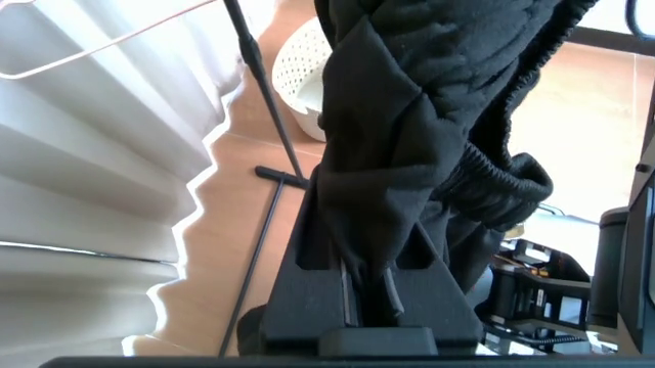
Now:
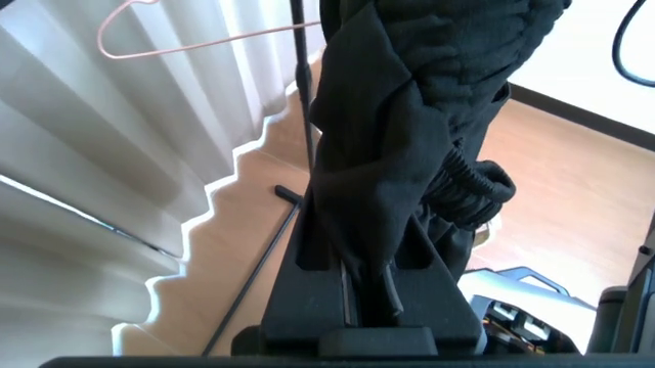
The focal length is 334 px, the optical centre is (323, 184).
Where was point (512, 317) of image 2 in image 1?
[513, 247]
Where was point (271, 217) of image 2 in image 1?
[259, 199]
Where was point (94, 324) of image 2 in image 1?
[104, 345]
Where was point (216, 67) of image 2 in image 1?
[158, 57]
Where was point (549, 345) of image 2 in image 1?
[551, 265]
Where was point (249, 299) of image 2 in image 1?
[254, 285]
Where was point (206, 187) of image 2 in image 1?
[188, 185]
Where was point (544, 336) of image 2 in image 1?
[546, 258]
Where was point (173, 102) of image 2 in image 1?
[121, 106]
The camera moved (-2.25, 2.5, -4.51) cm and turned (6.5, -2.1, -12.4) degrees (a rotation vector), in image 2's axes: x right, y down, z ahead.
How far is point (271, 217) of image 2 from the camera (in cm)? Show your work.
Same point in image 1: (259, 199)
Lens distortion: small
Corrected for the turn = (259, 199) rotated by (-6.5, 2.1, 12.4) degrees = (265, 224)
Disparity in y = 224 − 217 = 7 px, too small to triangulate
Depth by eye ≈ 141.0 cm
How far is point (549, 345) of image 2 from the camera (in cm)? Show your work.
Same point in image 1: (551, 265)
Lens distortion: small
Corrected for the turn = (551, 265) rotated by (-6.5, 2.1, 12.4) degrees = (551, 362)
Disparity in y = 362 − 345 = 17 px
Pixels from centre = 362 − 184 = 178 px
Depth = (focal length × move down − pixels from centre × move ahead) / disparity = (334 × 2.5 − 178 × (-4.51)) / 17 = (835 − (-802.78)) / 17 = 1637.78 / 17 = 96.3 cm
